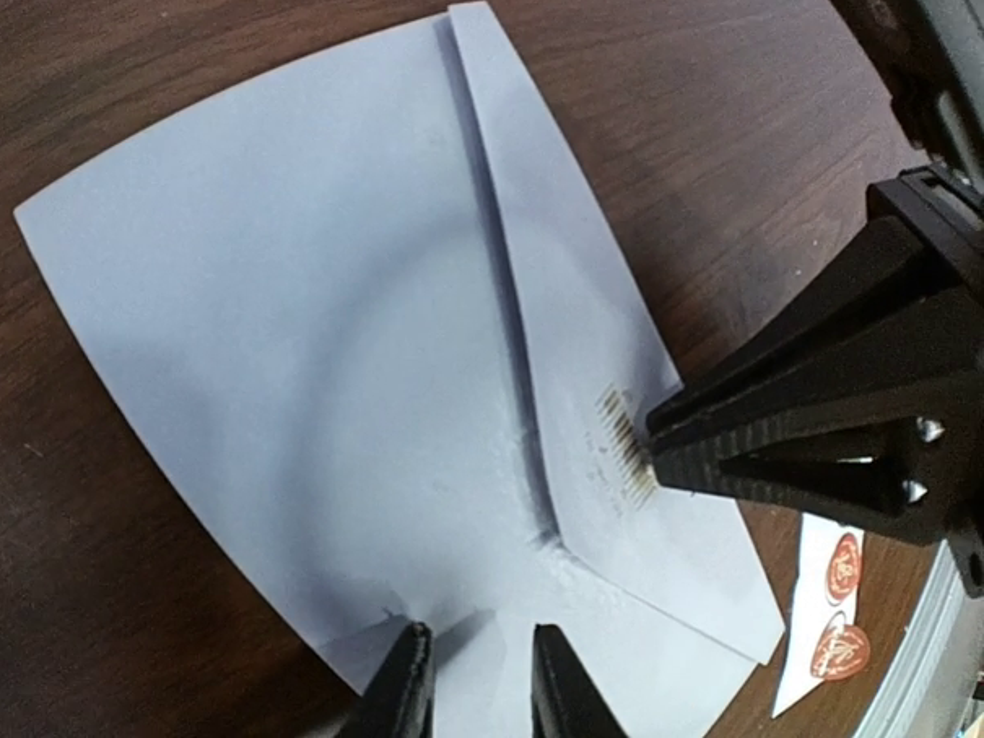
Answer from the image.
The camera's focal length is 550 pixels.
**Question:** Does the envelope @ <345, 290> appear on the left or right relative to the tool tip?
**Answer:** I'm going with left.

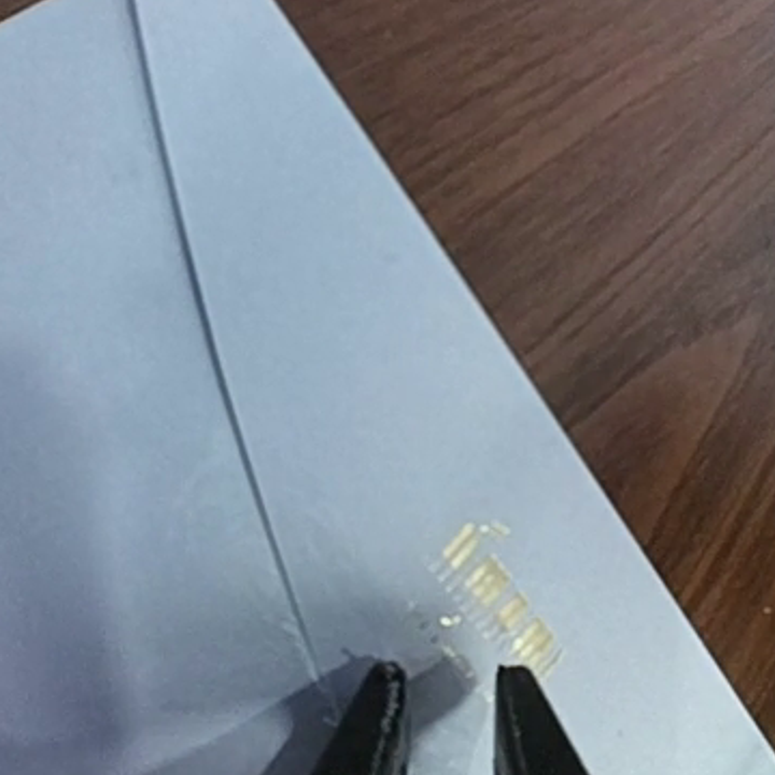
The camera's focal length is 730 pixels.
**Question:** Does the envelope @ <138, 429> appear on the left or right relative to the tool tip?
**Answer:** I'm going with left.

